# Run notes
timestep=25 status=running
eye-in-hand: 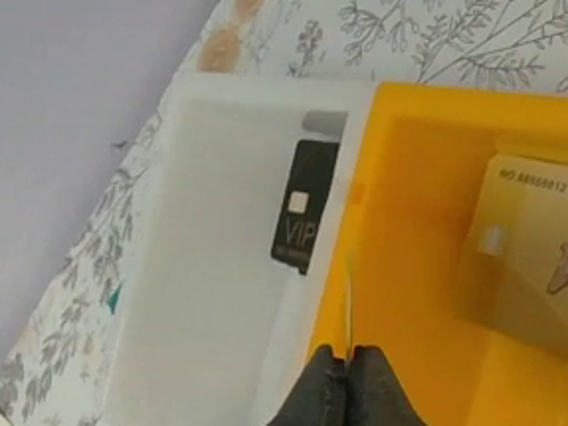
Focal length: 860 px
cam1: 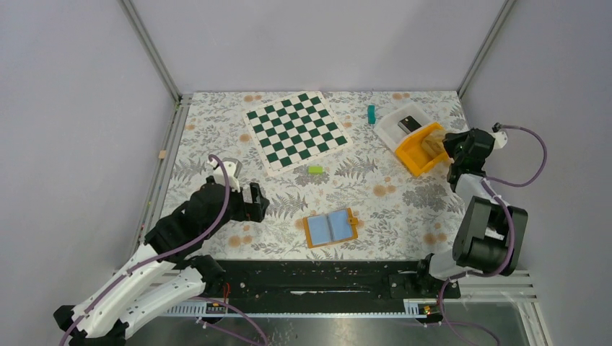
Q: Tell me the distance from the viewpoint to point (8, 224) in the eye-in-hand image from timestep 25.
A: 0.547 metres
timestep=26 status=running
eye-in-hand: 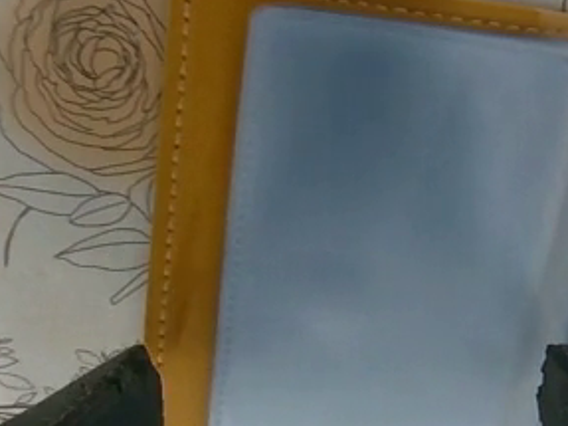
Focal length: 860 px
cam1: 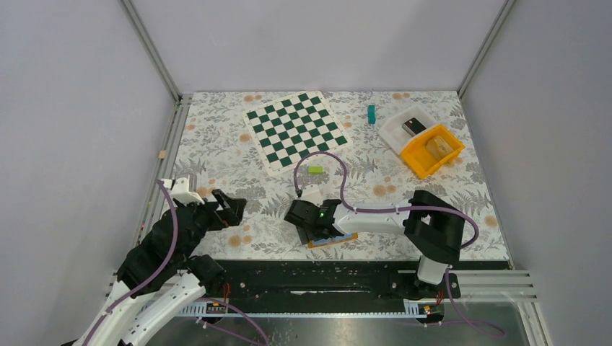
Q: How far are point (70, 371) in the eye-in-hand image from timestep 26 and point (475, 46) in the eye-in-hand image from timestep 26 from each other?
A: 0.094 metres
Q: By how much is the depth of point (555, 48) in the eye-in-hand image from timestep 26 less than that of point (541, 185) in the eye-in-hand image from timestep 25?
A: 0.124 metres
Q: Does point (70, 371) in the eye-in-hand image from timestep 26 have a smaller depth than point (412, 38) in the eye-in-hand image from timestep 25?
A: yes
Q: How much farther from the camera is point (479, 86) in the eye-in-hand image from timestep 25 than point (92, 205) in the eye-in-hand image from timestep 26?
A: 0.185 metres
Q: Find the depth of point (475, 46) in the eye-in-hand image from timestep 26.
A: 0.132 metres
